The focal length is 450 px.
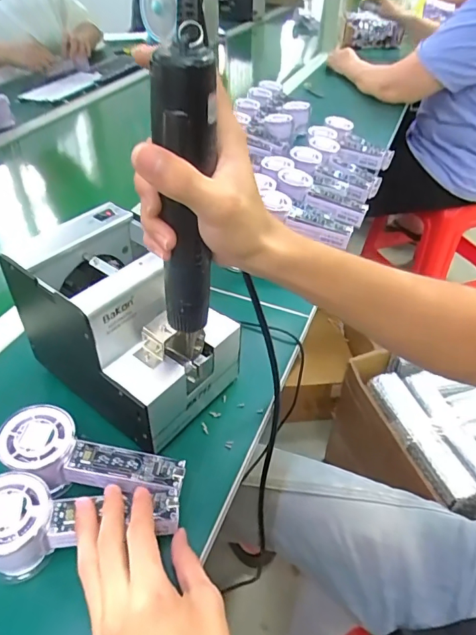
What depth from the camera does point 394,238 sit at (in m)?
1.892

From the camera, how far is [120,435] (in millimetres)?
424

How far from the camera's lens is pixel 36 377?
473mm

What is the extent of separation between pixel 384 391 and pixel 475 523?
396 mm

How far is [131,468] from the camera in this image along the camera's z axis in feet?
1.204

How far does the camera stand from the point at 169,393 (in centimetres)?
38.5

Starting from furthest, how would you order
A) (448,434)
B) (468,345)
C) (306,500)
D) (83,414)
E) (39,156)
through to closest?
(39,156), (448,434), (306,500), (83,414), (468,345)

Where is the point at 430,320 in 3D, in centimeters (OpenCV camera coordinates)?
(15.0, 0.2, 36.0)

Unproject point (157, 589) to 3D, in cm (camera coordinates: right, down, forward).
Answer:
(-4.8, 16.1, 27.3)

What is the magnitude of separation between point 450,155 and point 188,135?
1.207 metres

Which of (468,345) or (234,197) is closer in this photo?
(234,197)

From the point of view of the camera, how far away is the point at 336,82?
4.400 feet

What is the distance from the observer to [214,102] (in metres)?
0.252

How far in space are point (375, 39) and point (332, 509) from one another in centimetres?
172.2

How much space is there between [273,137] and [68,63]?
0.914m

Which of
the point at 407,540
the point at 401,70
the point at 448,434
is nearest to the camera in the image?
the point at 407,540

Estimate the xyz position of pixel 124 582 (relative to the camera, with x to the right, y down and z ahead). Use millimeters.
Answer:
(-68, 158, 274)

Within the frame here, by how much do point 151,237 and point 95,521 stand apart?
0.202m

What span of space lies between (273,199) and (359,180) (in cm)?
19.8

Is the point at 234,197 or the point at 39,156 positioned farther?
the point at 39,156

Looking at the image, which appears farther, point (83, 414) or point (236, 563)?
point (236, 563)

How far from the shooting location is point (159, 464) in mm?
373

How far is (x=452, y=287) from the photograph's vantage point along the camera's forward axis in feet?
1.227
